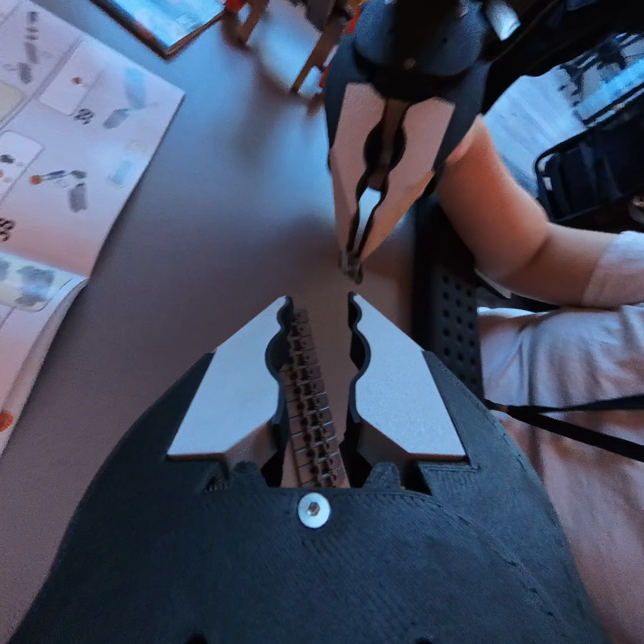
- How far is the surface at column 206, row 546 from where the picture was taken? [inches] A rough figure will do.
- 2 inches.
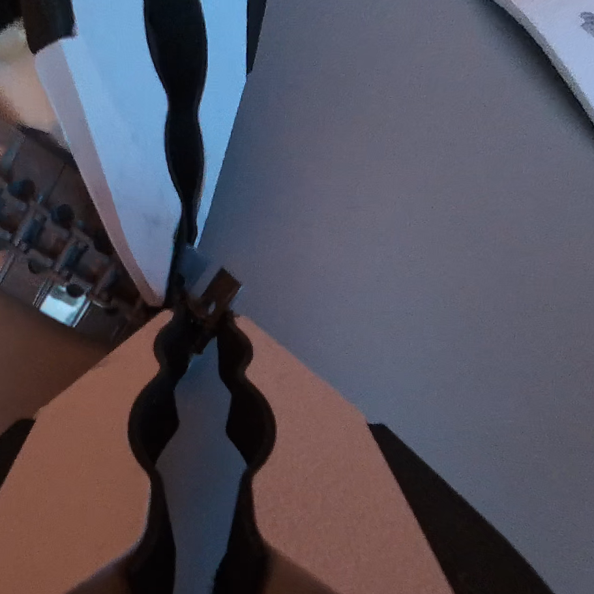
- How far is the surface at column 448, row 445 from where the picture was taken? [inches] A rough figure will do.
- 7 inches.
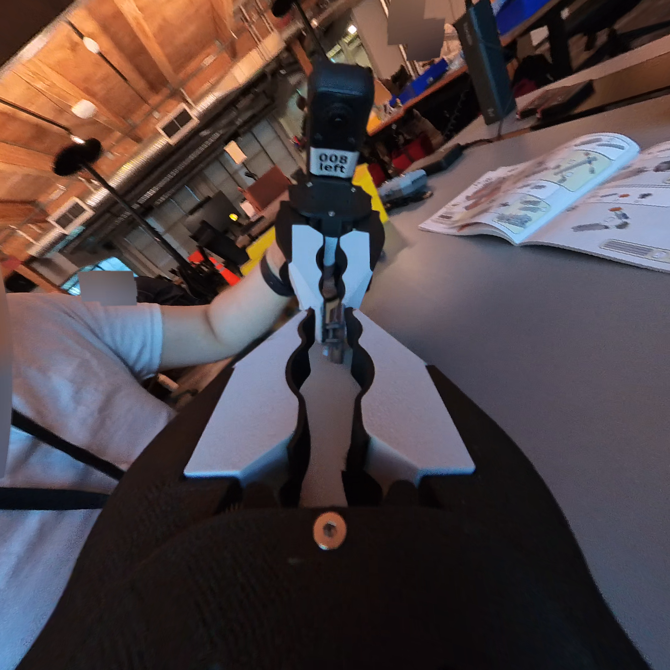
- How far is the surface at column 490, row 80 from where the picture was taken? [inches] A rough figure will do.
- 20 inches.
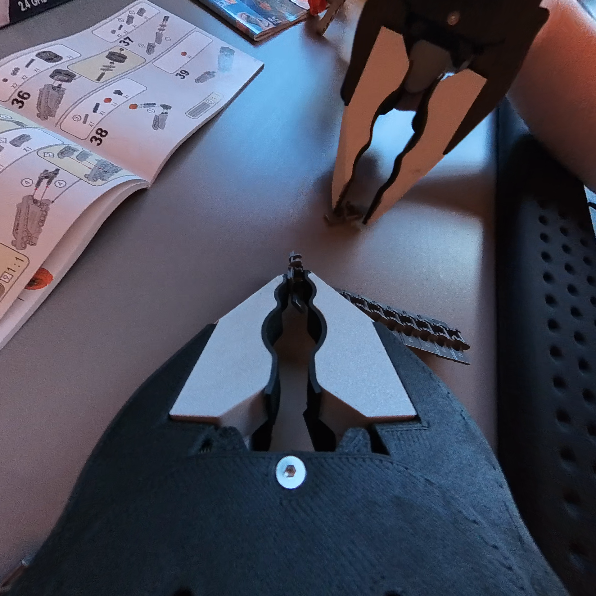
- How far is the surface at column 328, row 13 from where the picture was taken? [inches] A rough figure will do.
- 11 inches.
